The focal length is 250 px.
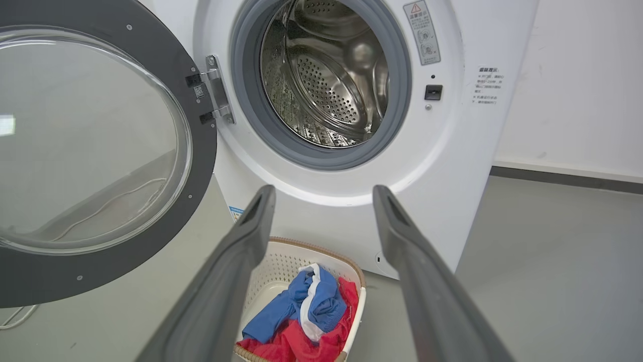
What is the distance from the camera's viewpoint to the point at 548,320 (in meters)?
0.526

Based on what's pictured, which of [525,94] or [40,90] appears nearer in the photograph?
[40,90]

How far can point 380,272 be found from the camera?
0.622 meters

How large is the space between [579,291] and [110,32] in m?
1.078

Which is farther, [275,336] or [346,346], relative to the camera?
[275,336]

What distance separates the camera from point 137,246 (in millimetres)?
453

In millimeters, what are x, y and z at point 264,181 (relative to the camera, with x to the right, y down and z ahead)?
(-129, 5, 589)

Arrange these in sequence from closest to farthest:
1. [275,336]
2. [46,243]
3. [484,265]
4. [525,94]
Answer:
[46,243]
[275,336]
[484,265]
[525,94]

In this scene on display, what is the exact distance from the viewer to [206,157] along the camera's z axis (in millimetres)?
531

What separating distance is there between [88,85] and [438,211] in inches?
23.83

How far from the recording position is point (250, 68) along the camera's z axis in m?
0.495

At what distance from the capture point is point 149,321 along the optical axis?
2.021 ft

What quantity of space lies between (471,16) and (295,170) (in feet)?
1.312

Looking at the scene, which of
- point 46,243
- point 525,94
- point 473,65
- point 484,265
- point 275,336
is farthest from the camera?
point 525,94

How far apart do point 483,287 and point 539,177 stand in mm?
566

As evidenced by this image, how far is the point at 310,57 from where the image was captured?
773mm

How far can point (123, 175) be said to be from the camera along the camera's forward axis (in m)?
0.433

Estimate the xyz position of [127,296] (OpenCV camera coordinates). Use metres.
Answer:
(-0.537, 0.330, 0.680)

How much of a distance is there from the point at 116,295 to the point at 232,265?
87.8 cm

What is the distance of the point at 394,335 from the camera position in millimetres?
540

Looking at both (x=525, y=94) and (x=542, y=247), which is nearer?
(x=542, y=247)

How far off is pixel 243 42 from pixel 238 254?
46.7 cm

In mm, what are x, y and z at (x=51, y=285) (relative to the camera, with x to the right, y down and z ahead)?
(-396, 157, 347)
